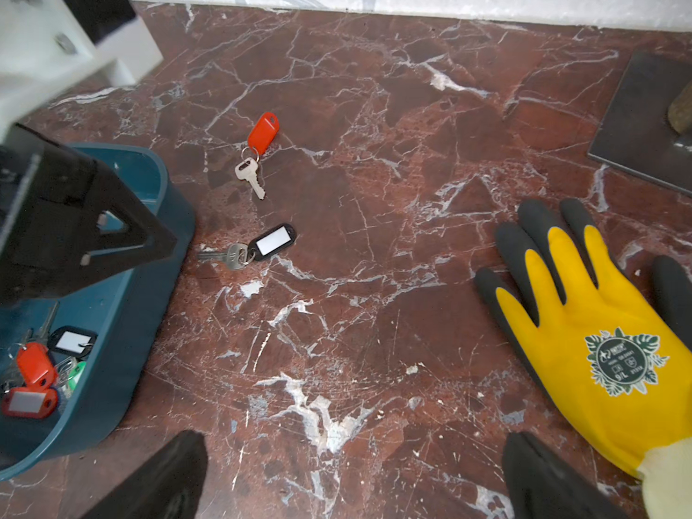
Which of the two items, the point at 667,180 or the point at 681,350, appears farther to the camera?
the point at 667,180

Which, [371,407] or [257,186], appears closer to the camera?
[371,407]

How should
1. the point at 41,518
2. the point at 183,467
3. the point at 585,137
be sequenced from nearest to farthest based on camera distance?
1. the point at 183,467
2. the point at 41,518
3. the point at 585,137

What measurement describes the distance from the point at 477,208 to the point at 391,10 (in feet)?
1.037

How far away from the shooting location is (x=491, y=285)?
24.5 cm

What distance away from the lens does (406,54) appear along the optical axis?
0.379 meters

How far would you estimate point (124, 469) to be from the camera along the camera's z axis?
25.1cm

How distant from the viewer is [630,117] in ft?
0.985

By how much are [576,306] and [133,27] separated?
31.2 cm

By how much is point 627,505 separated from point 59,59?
1.288 ft

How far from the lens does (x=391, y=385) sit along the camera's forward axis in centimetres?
24.5

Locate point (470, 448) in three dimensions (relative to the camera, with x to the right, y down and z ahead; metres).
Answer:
(0.089, 0.126, 0.222)

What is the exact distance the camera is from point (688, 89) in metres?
0.268

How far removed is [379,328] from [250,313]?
0.380ft

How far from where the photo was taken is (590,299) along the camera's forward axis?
0.221m

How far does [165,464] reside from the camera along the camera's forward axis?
7.9cm

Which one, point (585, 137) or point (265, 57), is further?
point (265, 57)

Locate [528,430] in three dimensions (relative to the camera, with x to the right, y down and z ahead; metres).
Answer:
(0.131, 0.114, 0.221)

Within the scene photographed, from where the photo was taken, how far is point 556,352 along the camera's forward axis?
0.706 ft

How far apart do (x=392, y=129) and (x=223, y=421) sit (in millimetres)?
304

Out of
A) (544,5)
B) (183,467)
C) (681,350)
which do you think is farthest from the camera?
(544,5)

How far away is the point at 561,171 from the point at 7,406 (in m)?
0.533

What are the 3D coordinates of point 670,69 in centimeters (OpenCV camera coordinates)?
(32.9, -17.9, 31.3)
